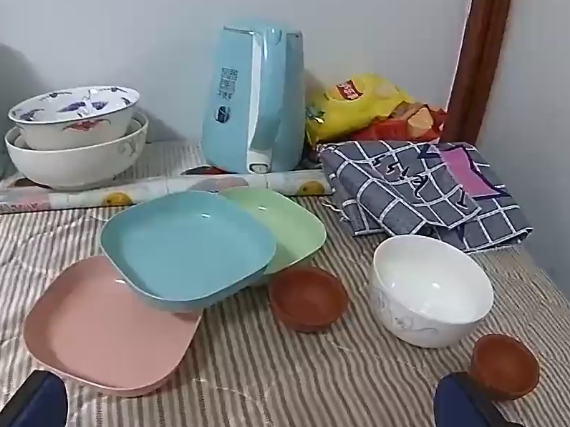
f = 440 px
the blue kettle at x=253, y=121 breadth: 12.7 cm
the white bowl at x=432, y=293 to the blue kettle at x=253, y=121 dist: 29.8 cm
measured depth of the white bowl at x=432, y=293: 41.3 cm
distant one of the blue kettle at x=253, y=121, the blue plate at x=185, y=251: the blue kettle
